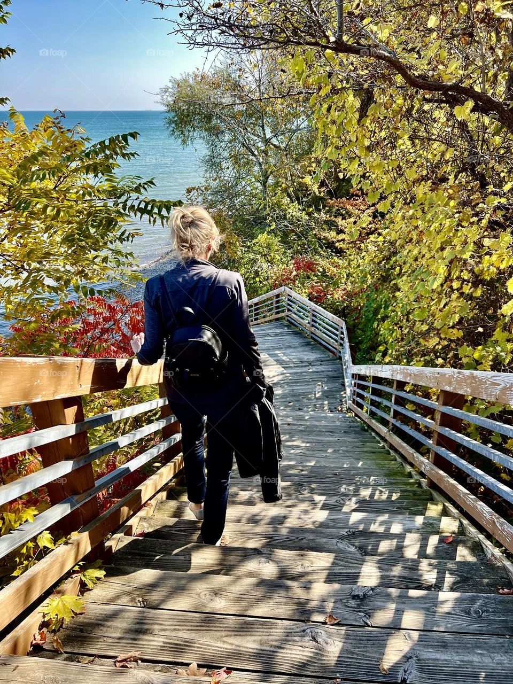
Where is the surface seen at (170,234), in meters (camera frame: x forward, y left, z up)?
(2.38, 0.48, 0.60)

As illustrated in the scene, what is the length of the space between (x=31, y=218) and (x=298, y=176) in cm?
1557

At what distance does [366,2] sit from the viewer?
419 cm

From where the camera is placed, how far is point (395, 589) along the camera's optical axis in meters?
1.91

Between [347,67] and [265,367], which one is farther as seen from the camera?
[265,367]

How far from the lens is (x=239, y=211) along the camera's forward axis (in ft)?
61.0

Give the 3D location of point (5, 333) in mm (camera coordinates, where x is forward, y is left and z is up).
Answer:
(16797, 9925, 349)

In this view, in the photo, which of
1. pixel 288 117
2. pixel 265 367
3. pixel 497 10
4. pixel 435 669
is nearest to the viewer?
pixel 435 669

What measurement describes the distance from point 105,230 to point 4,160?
96 centimetres

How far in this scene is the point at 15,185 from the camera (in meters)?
2.93

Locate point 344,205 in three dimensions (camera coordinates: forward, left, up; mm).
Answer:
(13062, -2704, 4200)

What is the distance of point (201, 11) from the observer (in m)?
3.03

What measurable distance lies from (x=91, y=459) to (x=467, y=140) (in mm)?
4321

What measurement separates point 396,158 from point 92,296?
3288 millimetres

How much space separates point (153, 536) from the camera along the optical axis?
258 cm

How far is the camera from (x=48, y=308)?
4.11 meters

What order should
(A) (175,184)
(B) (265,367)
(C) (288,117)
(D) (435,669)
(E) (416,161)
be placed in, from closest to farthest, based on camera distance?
(D) (435,669) → (E) (416,161) → (B) (265,367) → (C) (288,117) → (A) (175,184)

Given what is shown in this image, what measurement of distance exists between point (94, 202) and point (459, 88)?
290cm

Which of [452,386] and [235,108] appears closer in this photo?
[452,386]

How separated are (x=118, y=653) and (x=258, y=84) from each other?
16.3 m

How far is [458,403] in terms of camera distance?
9.67 feet

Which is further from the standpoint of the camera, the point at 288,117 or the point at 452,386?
the point at 288,117

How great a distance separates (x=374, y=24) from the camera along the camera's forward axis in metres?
3.68
